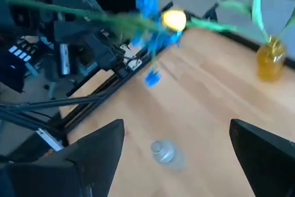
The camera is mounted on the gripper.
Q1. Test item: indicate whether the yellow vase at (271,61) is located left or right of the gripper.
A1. right

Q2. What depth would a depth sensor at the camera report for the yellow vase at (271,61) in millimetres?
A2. approx. 439 millimeters

